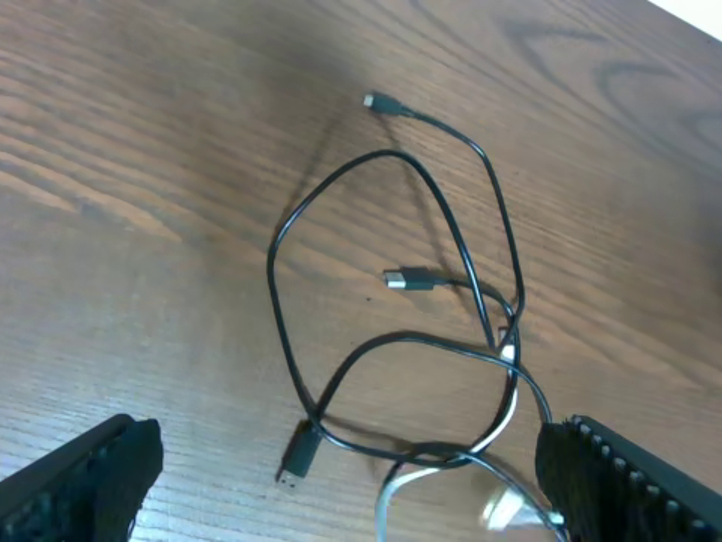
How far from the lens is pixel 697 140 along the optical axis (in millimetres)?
465

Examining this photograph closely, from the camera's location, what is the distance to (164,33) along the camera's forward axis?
312 millimetres

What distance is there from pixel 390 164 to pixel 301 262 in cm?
9.8

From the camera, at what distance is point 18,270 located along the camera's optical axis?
268 mm

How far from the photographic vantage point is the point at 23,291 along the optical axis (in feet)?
0.878

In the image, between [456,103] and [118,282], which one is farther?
[456,103]

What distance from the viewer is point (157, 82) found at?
1.006 feet

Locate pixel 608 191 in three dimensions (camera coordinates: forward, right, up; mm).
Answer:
(420, 212, 68)

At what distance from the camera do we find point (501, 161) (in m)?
0.387

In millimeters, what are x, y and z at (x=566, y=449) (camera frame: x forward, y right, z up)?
(84, 35, -31)

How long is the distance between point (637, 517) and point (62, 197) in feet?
1.018

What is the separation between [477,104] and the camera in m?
0.387

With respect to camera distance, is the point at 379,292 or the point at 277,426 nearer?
the point at 277,426

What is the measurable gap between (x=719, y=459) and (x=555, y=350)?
0.194 meters

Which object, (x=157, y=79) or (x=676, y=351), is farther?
(x=676, y=351)

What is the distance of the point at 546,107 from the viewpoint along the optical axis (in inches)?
16.14

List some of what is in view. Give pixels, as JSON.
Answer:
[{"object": "white cable", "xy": [497, 428]}, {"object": "black cable", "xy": [394, 301]}]

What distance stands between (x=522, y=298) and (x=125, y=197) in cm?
28.5
